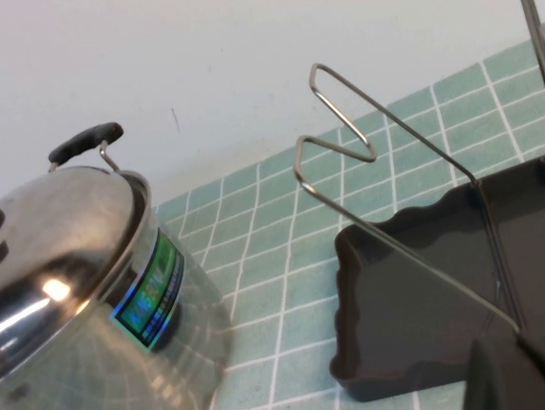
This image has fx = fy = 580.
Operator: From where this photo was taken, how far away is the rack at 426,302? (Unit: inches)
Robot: Its depth is about 15.2 inches.
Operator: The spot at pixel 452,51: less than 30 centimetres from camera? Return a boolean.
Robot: false
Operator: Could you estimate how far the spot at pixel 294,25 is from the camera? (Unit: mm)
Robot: I'd say 561 millimetres.
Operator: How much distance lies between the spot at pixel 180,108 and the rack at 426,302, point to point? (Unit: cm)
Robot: Approximately 35.0 centimetres.
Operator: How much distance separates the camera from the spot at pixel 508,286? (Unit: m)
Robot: I'd say 0.362 metres.
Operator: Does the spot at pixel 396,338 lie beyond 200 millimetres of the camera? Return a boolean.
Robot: true
